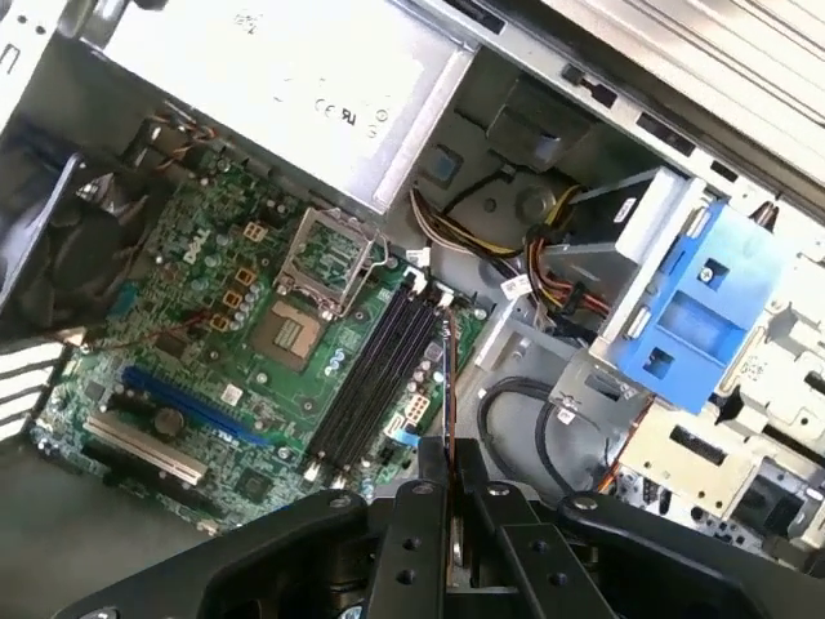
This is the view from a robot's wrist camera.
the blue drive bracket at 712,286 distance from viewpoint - 21.5 centimetres.
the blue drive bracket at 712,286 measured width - 4.5 centimetres.
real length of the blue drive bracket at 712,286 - 8.1 centimetres.
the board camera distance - 34.2 centimetres.
